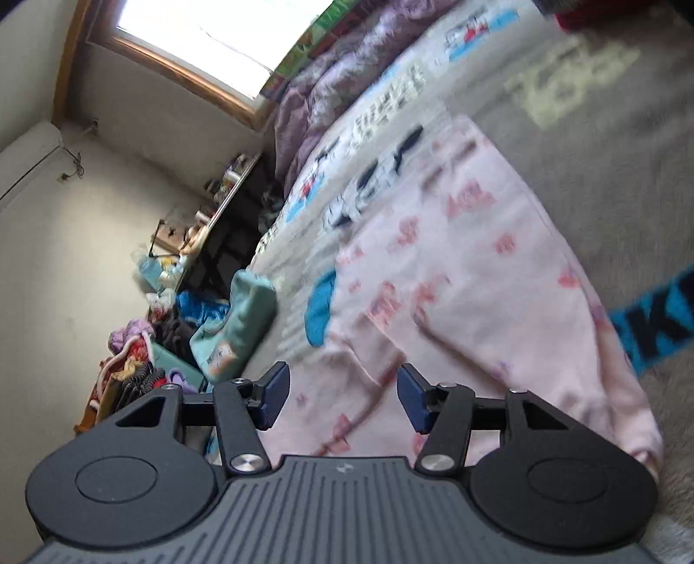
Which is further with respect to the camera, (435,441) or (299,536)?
(435,441)

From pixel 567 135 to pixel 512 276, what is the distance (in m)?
0.14

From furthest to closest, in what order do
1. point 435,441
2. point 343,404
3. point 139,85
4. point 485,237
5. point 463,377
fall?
point 139,85
point 343,404
point 485,237
point 463,377
point 435,441

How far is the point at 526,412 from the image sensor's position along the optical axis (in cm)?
7.6

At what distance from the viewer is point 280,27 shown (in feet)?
4.15

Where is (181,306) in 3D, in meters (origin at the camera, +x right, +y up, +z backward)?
(-0.683, -0.057, -1.251)

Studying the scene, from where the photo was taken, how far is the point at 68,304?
1.30 meters

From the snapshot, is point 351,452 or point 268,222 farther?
point 268,222

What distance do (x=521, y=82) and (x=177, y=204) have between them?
2.24 meters

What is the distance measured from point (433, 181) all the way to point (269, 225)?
159.2cm

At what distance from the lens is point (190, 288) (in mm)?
1385

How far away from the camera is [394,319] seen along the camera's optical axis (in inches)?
9.88

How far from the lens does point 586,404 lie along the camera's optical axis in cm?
9.8

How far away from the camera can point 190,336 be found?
1.20 m

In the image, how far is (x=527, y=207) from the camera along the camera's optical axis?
18.8cm

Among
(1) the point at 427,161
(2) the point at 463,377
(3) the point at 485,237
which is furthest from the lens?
(1) the point at 427,161

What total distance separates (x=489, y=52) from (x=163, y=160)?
7.314 feet

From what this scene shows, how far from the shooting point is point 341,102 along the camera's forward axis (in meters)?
1.19

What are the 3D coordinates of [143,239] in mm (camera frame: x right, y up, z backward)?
(-1267, 338, -1758)

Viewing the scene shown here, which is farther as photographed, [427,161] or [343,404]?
[427,161]

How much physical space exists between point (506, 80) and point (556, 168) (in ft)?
0.68

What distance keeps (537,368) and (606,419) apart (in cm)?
4.7

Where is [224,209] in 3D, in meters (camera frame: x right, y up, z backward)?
(-0.585, 0.407, -1.475)
